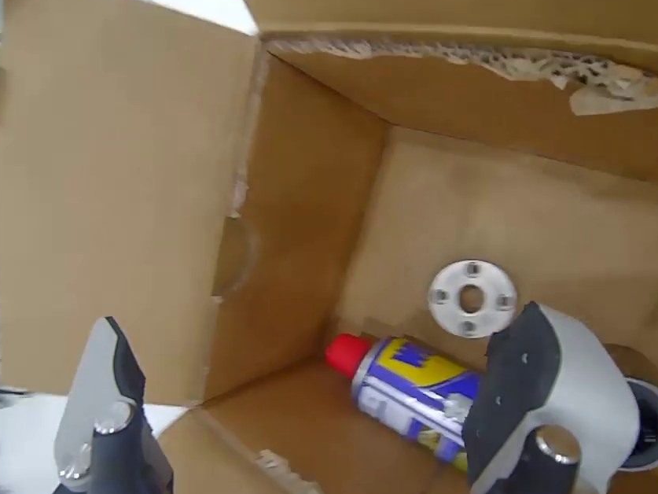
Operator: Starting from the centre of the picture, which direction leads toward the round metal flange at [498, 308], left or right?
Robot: right
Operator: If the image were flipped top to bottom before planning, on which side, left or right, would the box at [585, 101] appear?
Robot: right
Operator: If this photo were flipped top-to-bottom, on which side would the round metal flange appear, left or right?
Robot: right
